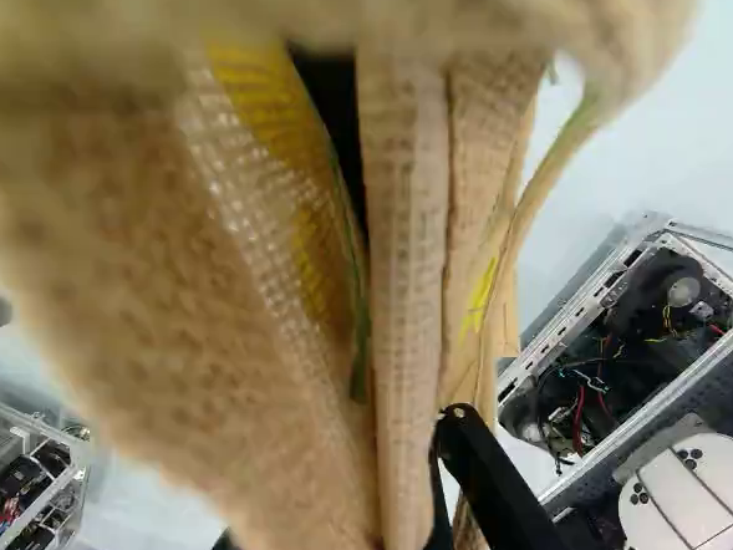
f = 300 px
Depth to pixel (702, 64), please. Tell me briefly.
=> Depth: 454 mm.
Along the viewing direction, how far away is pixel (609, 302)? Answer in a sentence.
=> That's 526 mm.
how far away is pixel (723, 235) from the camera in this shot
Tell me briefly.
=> Somewhere near 374 mm.
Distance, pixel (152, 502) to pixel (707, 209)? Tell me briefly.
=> 1754 mm or so.
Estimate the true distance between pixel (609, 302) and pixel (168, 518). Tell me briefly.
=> Close to 1525 mm.
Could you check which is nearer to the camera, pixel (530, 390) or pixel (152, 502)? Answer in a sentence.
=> Pixel (530, 390) is in front.
